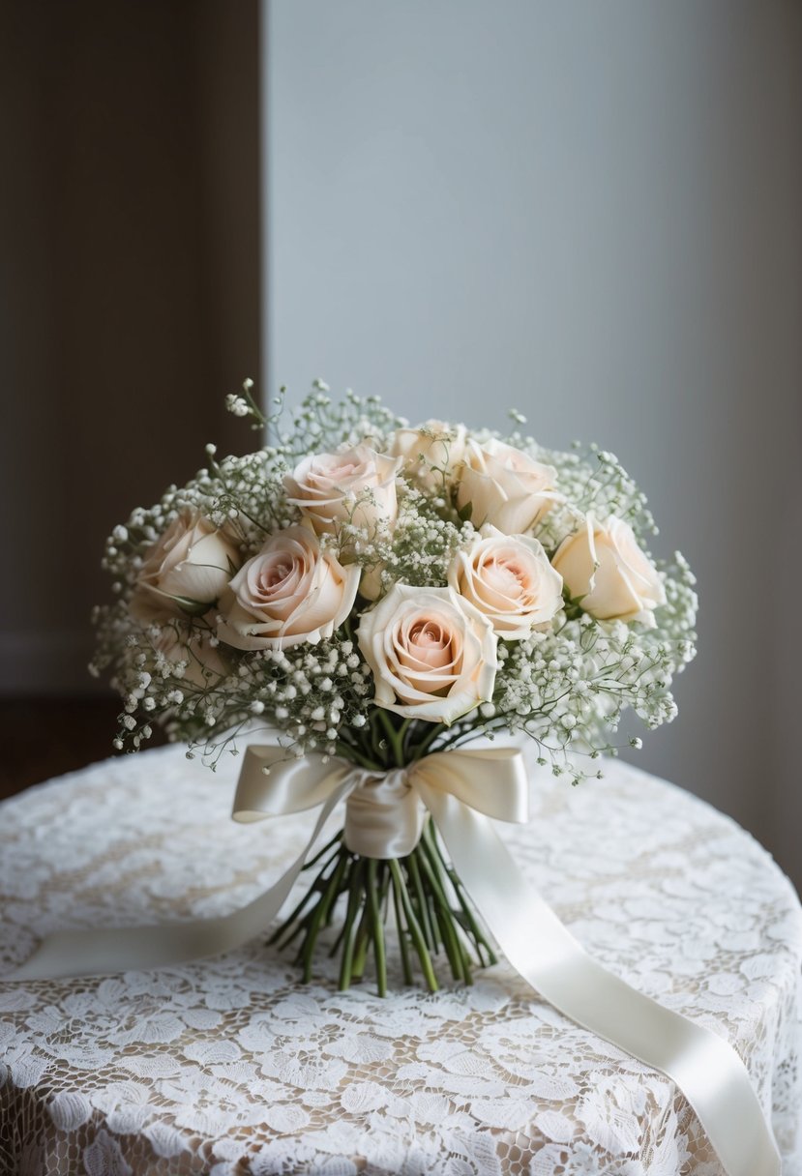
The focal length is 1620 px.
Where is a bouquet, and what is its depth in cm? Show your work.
Pixel: (392, 635)
Endpoints: (100, 644), (693, 626)
Size in the image = √((693 − 100)² + (644 − 626)²) = 593 px
Real size ≈ 27.3 cm
Depth = focal length × real size / size in the image = 1620 × 27.3 / 593 = 74.6 cm
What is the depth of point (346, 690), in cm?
72.7
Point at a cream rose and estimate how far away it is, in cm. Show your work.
Pixel: (287, 594)
Endpoints: (218, 634), (355, 565)
Size in the image = √((355 − 218)² + (634 − 565)²) = 153 px
Real size ≈ 6.7 cm
Depth = focal length × real size / size in the image = 1620 × 6.7 / 153 = 70.9 cm
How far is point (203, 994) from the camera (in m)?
0.765
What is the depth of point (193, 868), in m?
0.907
